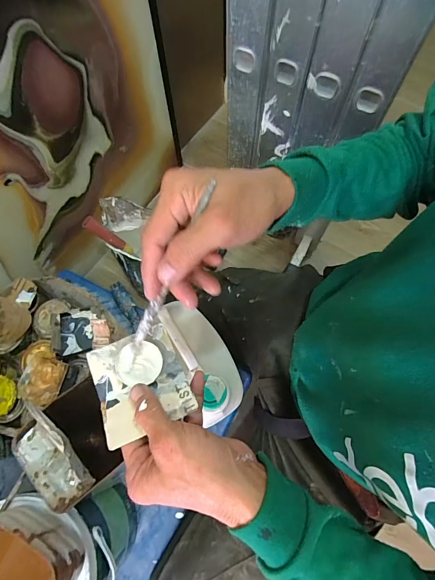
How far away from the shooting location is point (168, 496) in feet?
0.770

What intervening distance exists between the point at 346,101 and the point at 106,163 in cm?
47.8

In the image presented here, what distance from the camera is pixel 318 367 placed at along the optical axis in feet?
1.301

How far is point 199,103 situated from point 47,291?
0.850 m

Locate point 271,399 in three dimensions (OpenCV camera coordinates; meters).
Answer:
(0.081, 0.162, 0.493)

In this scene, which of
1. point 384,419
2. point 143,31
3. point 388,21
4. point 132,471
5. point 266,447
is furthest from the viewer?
point 143,31

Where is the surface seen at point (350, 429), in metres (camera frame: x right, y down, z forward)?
(0.127, 0.133, 0.315)

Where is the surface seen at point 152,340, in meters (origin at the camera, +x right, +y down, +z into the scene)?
(-0.061, 0.048, 0.313)

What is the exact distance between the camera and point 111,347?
0.311 metres

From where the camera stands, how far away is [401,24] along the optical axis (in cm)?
37.9

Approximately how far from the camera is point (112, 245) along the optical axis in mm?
689

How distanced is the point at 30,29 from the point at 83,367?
0.493m

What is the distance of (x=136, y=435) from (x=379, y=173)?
0.310 meters

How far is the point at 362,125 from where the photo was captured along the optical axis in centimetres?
49.8

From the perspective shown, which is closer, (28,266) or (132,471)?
(132,471)

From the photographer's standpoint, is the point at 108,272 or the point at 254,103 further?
the point at 108,272

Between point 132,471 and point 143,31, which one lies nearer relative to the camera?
point 132,471

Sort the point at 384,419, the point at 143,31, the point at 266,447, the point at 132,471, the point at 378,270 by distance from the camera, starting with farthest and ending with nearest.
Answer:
1. the point at 143,31
2. the point at 266,447
3. the point at 378,270
4. the point at 384,419
5. the point at 132,471

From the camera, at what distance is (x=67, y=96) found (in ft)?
1.799

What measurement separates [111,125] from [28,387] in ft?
1.689

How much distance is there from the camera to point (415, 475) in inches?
9.48

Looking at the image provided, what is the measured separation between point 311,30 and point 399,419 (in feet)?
1.528

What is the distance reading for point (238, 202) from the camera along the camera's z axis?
0.725ft
